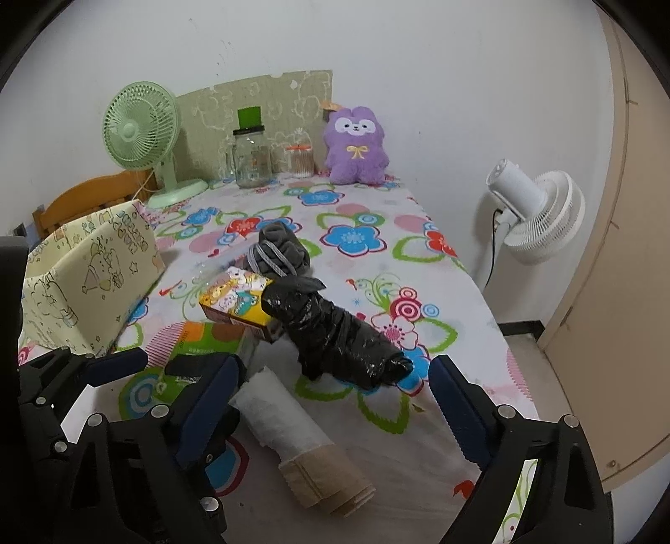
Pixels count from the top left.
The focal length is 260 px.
Between the white fan at pixel <540, 213> and the spot at <442, 469>, the distance is 62.5 cm.
Between the white paper roll at pixel <289, 426> and the white fan at pixel <540, 213>, the nearer to the camera turns out to be the white paper roll.
The camera's distance to the black roll at pixel <344, 342> comes out to 15.3 cm.
Of the spot at <426, 376> and the spot at <212, 125>, the shallower in depth is the spot at <426, 376>.
Along the camera's viewing axis, the spot at <500, 101> is 46.4 cm out.
From where the picture was taken, the spot at <244, 496> is about 9.7 cm away.
